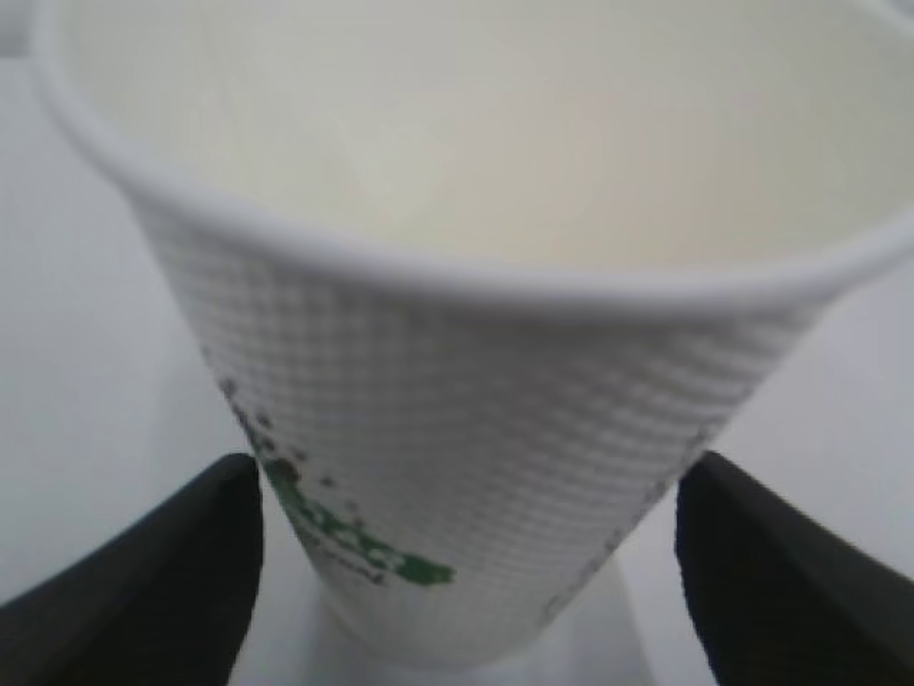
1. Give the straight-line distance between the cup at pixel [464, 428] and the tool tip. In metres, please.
0.066 m.
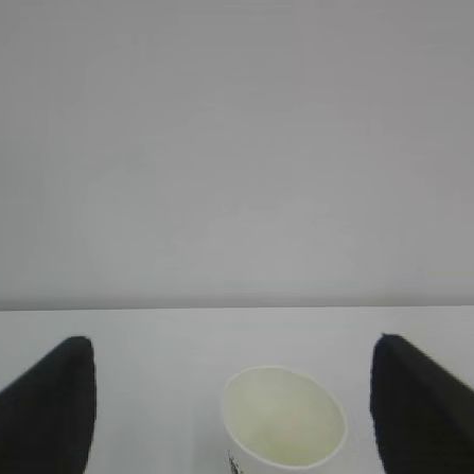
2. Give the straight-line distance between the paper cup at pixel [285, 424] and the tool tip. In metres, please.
0.328 m.
